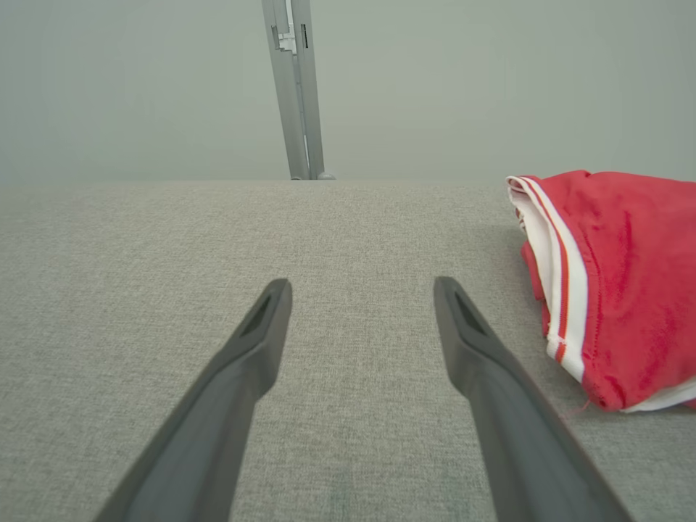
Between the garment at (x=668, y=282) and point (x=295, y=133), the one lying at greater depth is point (x=295, y=133).
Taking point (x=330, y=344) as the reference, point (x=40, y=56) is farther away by 43 centimeters.
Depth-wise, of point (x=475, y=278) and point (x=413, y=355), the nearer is point (x=413, y=355).
